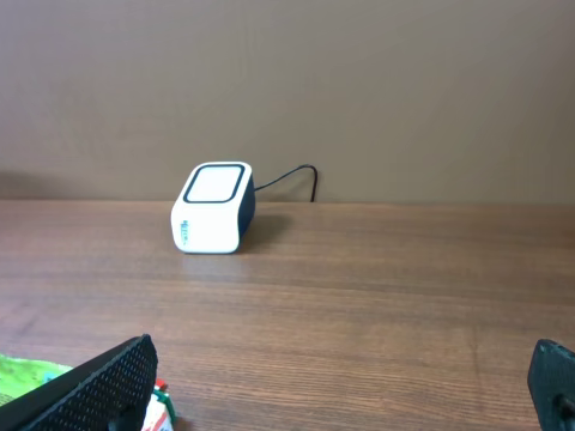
**Question:** The green packet: nearer than 0.7 m to the end effector's fingertips? Write 1 for yes and 0 for no.
**Answer:** 1

